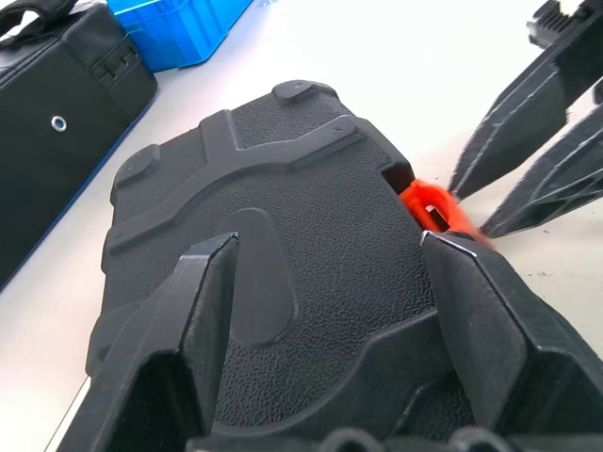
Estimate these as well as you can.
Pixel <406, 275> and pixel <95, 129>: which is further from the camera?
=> Pixel <95, 129>
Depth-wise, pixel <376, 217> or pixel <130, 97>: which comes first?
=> Pixel <376, 217>
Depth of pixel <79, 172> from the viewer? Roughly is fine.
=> 351 mm
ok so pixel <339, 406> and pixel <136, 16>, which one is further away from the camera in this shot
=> Pixel <136, 16>
